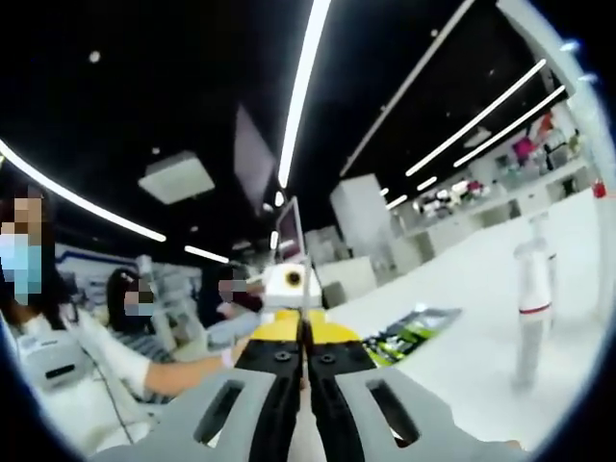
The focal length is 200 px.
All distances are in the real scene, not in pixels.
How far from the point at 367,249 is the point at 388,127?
8.494 ft

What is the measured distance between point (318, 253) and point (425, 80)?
4.609m

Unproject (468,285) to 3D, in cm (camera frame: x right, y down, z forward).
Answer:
(33.6, 11.4, 31.6)

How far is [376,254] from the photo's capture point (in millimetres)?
4228

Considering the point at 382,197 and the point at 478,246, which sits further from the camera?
the point at 382,197

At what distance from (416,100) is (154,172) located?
4.202 meters

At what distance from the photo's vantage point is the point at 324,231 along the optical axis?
540.9 cm

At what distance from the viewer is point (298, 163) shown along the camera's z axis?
3.944 m

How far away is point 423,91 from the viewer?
2.345 metres

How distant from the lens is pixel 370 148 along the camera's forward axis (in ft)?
13.244

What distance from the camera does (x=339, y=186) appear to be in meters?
4.825

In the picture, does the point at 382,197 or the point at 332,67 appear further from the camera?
the point at 382,197

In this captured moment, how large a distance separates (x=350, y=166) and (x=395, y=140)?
1.246 m

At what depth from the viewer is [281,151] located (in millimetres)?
3158

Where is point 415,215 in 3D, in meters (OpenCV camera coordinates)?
(2.616, -0.369, 4.430)

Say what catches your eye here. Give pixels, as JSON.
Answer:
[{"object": "red band", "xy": [531, 311]}]

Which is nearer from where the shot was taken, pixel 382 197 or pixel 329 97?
pixel 329 97

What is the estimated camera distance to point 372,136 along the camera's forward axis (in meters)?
3.369
